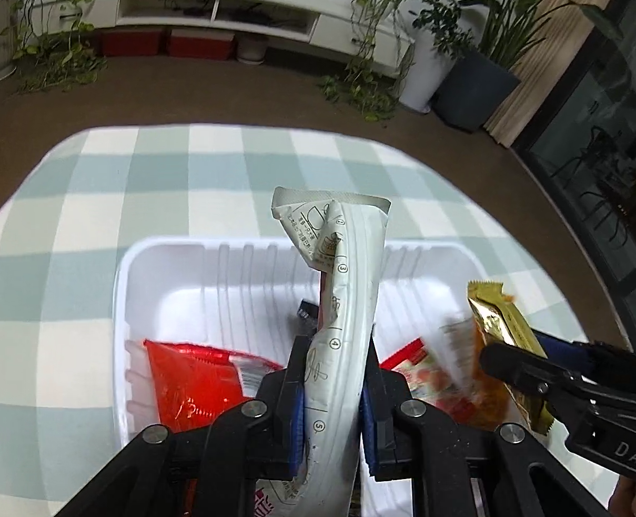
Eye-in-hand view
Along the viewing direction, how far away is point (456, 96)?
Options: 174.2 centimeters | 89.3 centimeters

174.2 centimeters

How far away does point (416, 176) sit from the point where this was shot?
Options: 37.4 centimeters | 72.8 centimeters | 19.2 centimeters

37.4 centimeters

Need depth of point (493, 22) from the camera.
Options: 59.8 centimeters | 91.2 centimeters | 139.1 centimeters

139.1 centimeters

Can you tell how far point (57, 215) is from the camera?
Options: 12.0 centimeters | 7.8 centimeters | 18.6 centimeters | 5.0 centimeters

18.6 centimeters

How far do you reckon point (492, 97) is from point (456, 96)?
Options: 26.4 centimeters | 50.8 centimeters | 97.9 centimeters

26.4 centimeters

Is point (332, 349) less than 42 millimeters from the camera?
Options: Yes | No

No

